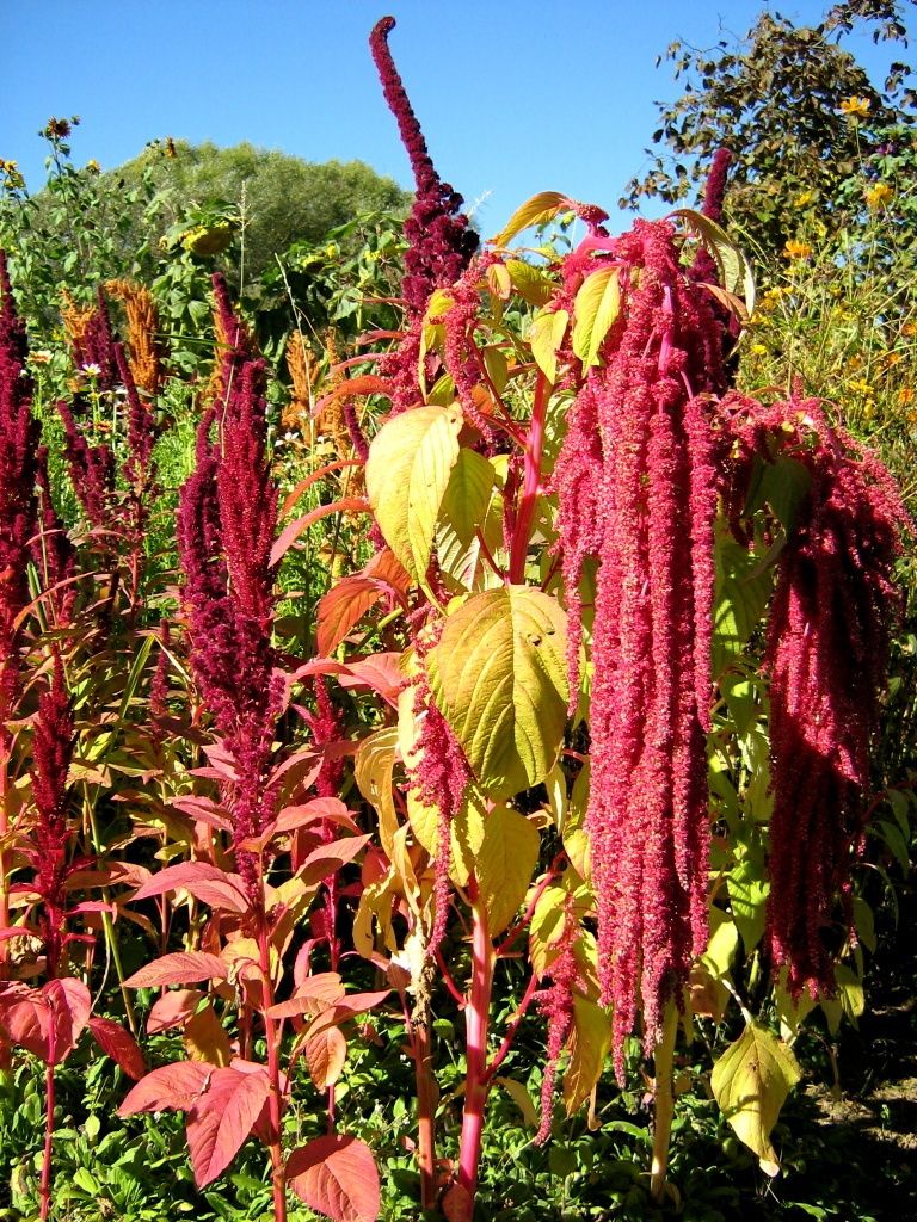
farther item, the drooping red flower tassel at (647, 618) vs the red stem at (475, 1049): The red stem.
measured distance the reddish leaf at (223, 1119) to the drooping red flower tassel at (647, 618): 50.0 cm.
the surface at (504, 627)–the red stem at (475, 1049) distance: 40.3 cm.
